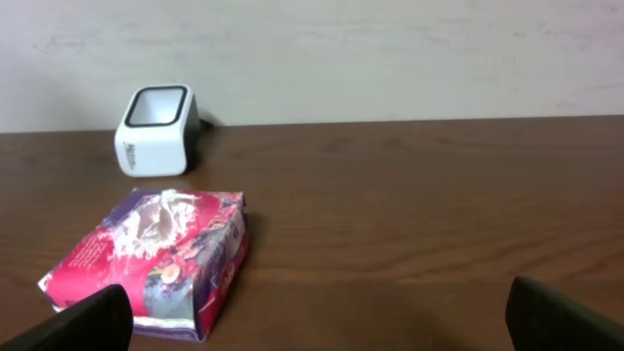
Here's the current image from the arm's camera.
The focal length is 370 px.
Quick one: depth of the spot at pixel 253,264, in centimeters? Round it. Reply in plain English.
34 centimetres, roughly.
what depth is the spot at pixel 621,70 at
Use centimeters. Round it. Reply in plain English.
It's roughly 56 centimetres from the lens.
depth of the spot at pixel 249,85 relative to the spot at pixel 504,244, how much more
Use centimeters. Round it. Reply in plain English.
Close to 23 centimetres.
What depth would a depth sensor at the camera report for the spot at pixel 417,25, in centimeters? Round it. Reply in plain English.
It's roughly 53 centimetres from the lens.
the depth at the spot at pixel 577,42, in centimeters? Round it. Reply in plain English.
It's roughly 54 centimetres from the lens.
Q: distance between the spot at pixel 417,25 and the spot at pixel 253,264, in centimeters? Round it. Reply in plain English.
Roughly 40 centimetres.
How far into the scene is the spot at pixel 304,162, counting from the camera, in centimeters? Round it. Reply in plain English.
Around 50 centimetres.
